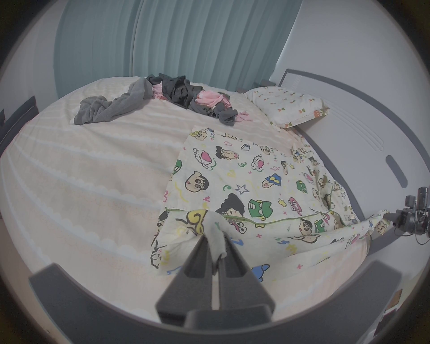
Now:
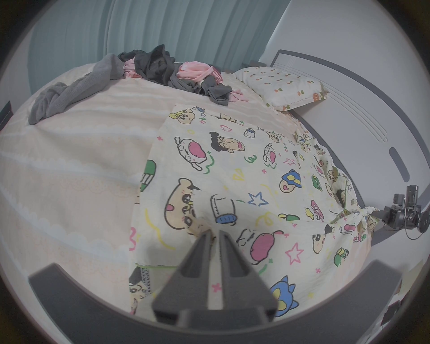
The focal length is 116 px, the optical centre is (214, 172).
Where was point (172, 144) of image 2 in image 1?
[191, 152]
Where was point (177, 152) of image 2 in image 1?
[194, 157]
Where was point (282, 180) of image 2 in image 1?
[265, 180]
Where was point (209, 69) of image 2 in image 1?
[220, 97]
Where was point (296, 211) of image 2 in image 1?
[270, 199]
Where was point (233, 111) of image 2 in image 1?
[236, 131]
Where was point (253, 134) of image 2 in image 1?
[248, 148]
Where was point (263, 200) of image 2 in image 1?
[246, 190]
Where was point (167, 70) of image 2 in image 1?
[188, 96]
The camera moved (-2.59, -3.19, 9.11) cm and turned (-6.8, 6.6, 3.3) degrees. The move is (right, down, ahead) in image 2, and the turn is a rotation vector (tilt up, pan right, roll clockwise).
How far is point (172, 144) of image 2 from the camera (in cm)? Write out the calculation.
Same point in image 1: (191, 152)
Lens distortion: small
With the camera's turn undone = (191, 152) rotated by (6.8, -6.6, -3.3) degrees = (174, 138)
Parallax in y = 138 - 144 = -6 px, too small to triangulate
Estimated depth ~ 14.7 cm
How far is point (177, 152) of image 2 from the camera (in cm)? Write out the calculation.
Same point in image 1: (194, 157)
Lens distortion: small
With the camera's turn undone = (194, 157) rotated by (6.8, -6.6, -3.3) degrees = (178, 144)
Parallax in y = 144 - 152 = -8 px, too small to triangulate
Estimated depth ~ 14.1 cm
